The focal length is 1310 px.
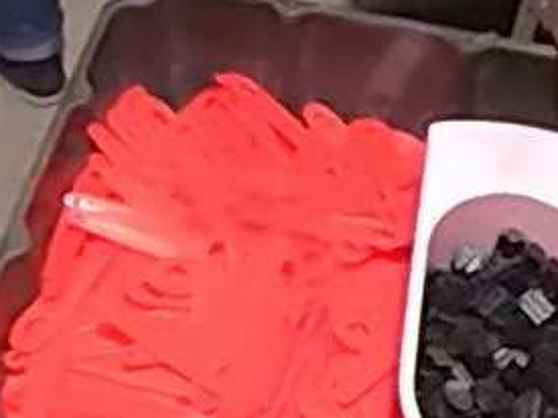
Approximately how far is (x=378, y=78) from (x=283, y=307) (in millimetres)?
236

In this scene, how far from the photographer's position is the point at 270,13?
1066 mm

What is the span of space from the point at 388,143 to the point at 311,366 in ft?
0.766

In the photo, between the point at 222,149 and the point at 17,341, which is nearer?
the point at 17,341

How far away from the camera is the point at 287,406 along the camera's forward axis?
35.84 inches

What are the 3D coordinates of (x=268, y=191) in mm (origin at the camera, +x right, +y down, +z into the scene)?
(-8, -13, 1017)

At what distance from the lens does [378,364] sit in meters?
0.934

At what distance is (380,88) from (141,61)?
197 mm

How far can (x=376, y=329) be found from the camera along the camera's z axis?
94.7 centimetres

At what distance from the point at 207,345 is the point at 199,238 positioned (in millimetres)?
88

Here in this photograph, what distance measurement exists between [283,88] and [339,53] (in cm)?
5.8

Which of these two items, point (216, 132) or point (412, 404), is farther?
point (216, 132)

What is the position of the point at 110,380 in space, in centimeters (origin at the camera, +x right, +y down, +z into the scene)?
(-11.6, 11.9, 90.4)

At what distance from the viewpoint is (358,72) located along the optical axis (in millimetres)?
1074

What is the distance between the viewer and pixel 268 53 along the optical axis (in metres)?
1.079

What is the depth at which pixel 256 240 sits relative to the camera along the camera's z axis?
0.975m

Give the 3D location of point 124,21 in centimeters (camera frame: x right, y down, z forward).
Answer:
(-12.2, -14.8, 103.7)

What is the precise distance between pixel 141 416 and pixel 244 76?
1.050 feet

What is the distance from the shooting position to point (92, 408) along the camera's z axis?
2.979ft

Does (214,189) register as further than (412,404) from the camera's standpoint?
Yes

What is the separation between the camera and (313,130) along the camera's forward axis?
108.1 centimetres
